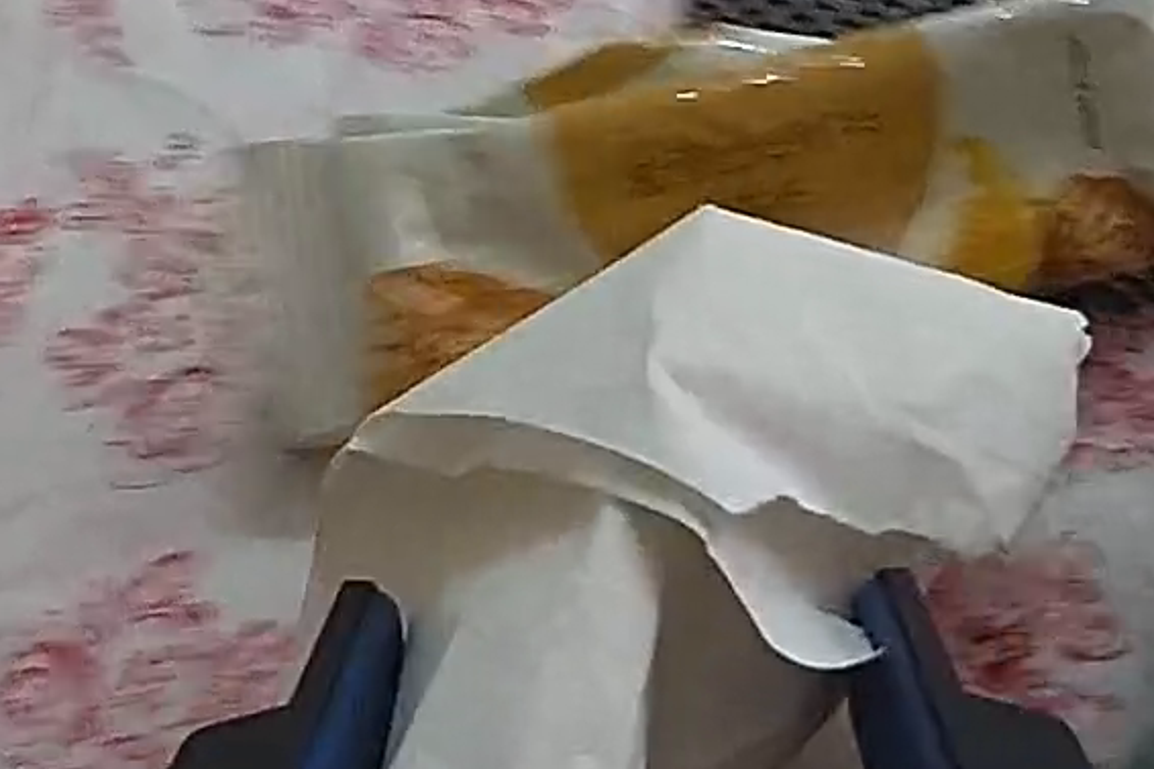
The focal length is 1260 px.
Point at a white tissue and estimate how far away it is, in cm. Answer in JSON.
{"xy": [631, 519], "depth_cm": 10.5}
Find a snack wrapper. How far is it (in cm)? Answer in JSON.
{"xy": [1048, 141], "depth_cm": 16.7}
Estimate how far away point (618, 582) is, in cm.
10.2
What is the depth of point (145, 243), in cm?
18.6
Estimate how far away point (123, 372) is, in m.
0.171
